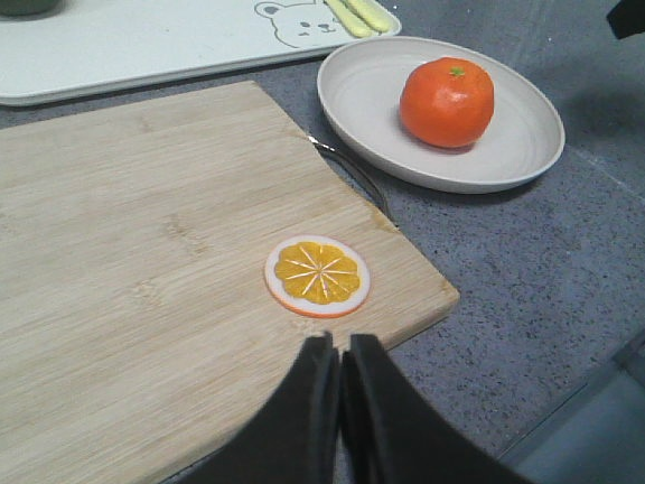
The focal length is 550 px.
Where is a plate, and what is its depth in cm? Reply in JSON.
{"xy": [363, 75], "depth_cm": 48.1}
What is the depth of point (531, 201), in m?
0.412
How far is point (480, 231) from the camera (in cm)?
37.7
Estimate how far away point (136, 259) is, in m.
0.294
